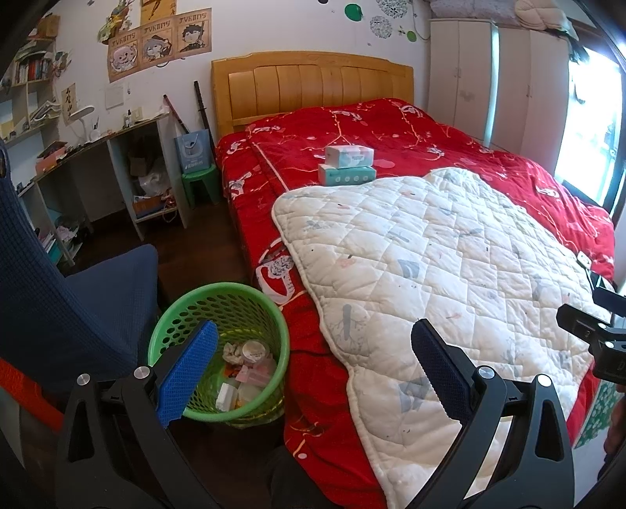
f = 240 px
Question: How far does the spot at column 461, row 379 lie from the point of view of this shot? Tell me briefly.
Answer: Looks like 0.064 meters.

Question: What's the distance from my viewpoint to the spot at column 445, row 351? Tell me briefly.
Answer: Somewhere near 0.080 meters.

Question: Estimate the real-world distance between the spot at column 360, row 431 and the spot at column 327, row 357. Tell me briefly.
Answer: approx 0.123 meters

